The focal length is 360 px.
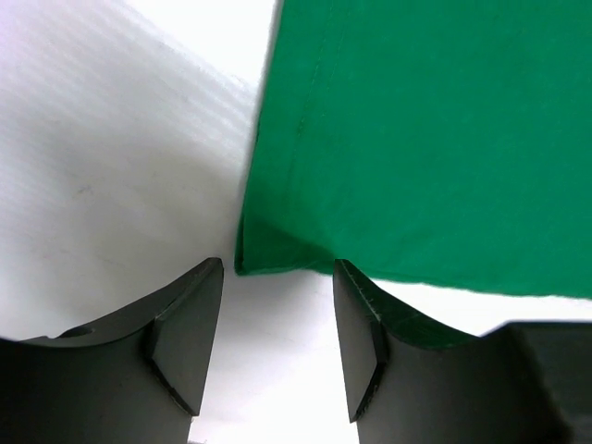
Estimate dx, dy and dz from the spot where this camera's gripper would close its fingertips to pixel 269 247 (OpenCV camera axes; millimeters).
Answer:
(-3, -8, 4)

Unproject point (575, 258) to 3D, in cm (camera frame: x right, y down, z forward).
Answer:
(15.9, 1.8, 19.9)

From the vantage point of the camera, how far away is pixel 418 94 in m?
0.13

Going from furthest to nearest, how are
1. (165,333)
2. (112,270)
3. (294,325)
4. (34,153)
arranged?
(294,325), (112,270), (34,153), (165,333)

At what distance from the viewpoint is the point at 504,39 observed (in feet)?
0.43

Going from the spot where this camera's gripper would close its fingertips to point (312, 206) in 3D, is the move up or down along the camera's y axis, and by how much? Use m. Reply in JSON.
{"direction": "up", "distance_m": 0.024}

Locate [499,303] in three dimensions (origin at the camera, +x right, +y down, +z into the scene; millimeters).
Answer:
(119, 45, 205)

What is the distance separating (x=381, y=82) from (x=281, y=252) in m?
0.08

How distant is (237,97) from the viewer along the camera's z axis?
0.395 feet

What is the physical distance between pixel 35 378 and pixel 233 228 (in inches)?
3.97

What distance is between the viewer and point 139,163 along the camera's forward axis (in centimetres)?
12.4

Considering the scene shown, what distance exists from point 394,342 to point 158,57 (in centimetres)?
10.3

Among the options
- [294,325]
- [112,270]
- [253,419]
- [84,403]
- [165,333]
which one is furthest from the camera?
[253,419]

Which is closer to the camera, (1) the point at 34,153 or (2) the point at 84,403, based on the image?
(2) the point at 84,403

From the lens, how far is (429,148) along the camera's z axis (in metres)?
0.15

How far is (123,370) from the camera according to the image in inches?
2.49

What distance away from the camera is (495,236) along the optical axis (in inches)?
7.00

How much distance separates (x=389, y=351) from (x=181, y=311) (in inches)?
2.14

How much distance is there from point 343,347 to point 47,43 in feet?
0.41

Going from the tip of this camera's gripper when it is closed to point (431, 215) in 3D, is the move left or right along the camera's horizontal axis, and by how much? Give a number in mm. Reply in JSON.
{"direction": "right", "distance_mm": 70}

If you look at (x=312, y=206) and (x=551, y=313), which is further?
(x=551, y=313)

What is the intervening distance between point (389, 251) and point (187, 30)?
0.12m

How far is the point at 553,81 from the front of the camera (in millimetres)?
143

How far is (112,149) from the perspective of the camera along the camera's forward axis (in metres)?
0.12

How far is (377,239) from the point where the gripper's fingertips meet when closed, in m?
0.05

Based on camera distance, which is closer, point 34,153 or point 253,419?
point 34,153

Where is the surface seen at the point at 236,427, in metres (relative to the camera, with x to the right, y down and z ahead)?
(-0.031, 0.118, 0.210)
